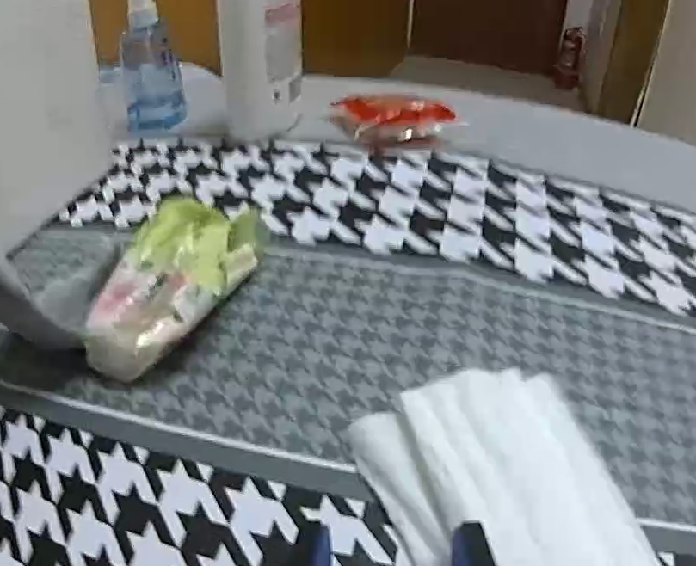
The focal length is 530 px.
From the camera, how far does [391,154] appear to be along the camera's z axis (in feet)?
1.080

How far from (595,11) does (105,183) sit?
3.469 meters

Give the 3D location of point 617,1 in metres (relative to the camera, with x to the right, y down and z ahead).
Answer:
(1.318, -1.564, 2.218)

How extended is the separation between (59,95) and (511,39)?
12.179 feet

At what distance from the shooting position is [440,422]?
15.4cm

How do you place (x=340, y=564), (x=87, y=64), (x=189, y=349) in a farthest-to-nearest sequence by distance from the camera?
1. (x=87, y=64)
2. (x=189, y=349)
3. (x=340, y=564)

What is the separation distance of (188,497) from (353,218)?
0.164 meters

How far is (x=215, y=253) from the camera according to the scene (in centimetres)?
20.3

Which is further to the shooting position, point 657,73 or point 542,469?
point 657,73

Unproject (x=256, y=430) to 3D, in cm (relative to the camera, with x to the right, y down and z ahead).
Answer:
(-3.0, 4.7, 16.4)

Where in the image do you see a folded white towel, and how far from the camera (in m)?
(526, 494), 0.134 m

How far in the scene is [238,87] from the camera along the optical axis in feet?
1.071

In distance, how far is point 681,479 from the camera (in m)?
0.143

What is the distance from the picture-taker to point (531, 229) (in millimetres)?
262

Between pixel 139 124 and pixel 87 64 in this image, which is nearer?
pixel 87 64

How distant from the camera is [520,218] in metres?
0.270

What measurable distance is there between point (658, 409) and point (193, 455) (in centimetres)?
16.6

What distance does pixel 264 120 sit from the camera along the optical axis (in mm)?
342
